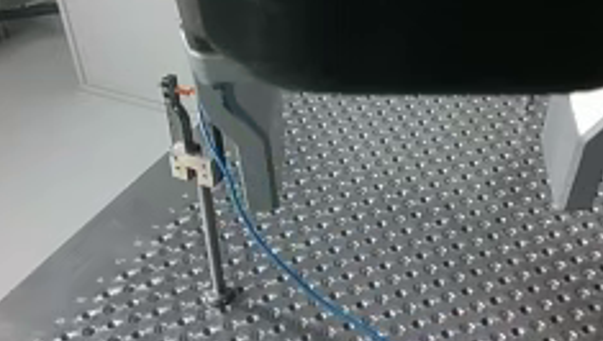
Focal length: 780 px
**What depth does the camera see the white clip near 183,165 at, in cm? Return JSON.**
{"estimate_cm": 46.0}

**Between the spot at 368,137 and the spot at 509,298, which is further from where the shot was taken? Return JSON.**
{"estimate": "spot at 368,137"}

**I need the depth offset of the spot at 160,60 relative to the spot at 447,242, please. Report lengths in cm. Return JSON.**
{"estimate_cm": 138.1}

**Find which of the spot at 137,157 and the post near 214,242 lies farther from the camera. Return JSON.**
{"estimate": "spot at 137,157"}

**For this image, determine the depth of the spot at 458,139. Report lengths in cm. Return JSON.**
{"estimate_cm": 66.7}

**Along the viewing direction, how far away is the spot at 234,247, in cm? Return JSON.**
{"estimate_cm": 57.5}

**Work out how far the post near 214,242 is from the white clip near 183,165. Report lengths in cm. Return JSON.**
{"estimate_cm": 6.6}

